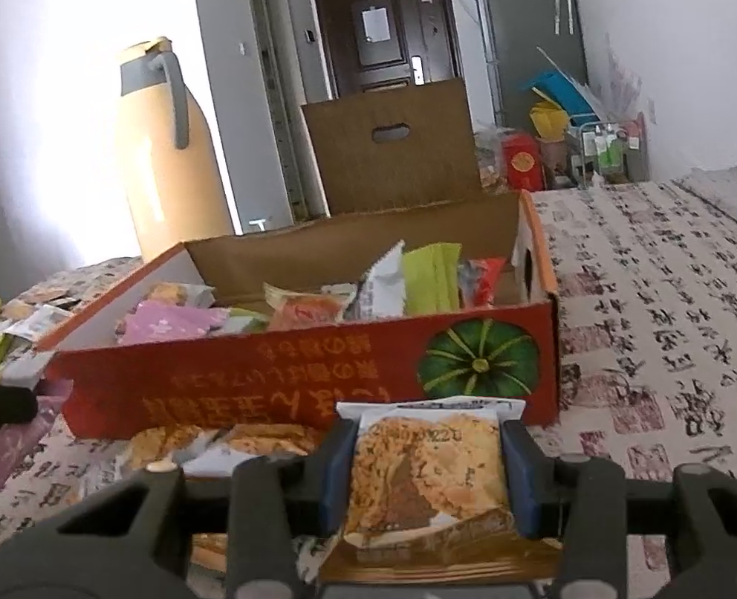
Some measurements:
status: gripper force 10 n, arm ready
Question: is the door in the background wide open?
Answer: no, the door looks closed.

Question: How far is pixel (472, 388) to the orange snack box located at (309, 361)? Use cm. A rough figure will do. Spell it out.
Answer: eight centimetres

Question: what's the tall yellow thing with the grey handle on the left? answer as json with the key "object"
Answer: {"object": "thermos jug"}

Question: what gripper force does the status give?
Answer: the status gives a gripper force of 10 n.

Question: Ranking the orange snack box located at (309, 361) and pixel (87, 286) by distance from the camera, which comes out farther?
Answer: pixel (87, 286)

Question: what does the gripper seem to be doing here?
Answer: it seems to be moving packaged snacks into or out of a cardboard box.

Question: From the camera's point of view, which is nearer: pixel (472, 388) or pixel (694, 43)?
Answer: pixel (472, 388)

